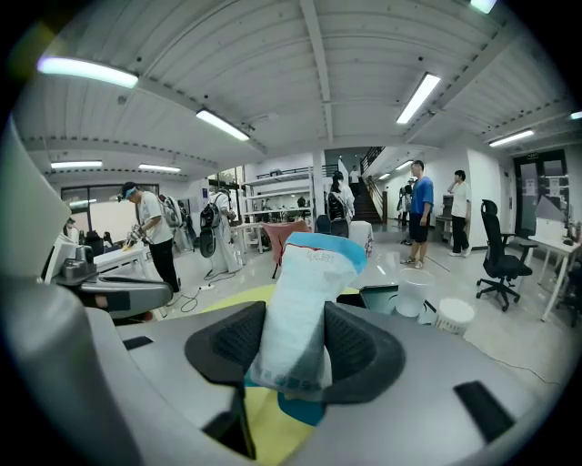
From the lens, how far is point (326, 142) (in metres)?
3.40

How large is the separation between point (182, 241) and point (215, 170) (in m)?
2.88

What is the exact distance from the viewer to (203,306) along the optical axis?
145.0 cm

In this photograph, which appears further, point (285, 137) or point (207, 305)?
point (285, 137)

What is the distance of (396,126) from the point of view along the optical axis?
236.0 cm

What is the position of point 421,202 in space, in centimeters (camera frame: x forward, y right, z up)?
(169.8, 200.8, 55.2)

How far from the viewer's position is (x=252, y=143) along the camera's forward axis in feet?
10.53

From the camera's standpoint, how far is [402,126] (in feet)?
7.66

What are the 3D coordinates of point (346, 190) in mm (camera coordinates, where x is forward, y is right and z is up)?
(2153, 869, 775)

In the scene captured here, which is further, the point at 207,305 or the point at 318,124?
the point at 318,124

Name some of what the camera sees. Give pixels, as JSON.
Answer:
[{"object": "pouch", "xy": [306, 299]}]

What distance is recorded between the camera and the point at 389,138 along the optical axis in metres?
2.86

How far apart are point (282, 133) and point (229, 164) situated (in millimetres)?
2323

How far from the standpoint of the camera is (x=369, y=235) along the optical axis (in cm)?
251.0

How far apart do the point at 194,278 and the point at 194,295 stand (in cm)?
64.7

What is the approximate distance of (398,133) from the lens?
2.66 meters

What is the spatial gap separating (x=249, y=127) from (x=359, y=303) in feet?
10.08

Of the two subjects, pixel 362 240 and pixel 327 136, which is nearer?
pixel 362 240
